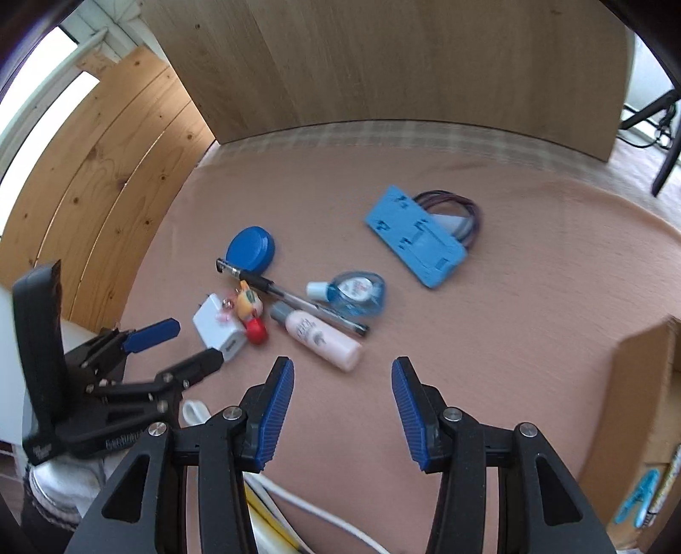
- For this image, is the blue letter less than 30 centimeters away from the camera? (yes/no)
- I can't see the blue letter here.
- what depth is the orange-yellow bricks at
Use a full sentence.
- I'd need a view that shows the orange-yellow bricks, and this one doesn't.
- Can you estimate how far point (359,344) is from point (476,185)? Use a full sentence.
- The distance separating point (476,185) and point (359,344) is roughly 16.1 centimeters.
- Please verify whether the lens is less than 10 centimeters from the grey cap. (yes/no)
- no
